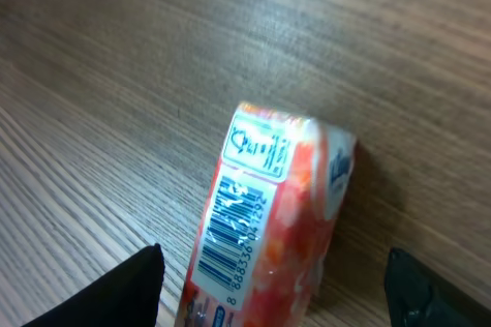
**Shift needed to aim at the orange packet at (269, 198), excluding any forward motion?**
Relative to where the gripper currently aims, the orange packet at (269, 198) lies 0.0 inches to the left and 1.1 inches up.

**How far does the orange packet at (269, 198) lie from the point of view of this shot?**
The camera sees the orange packet at (269, 198) at a depth of 3.0 inches.

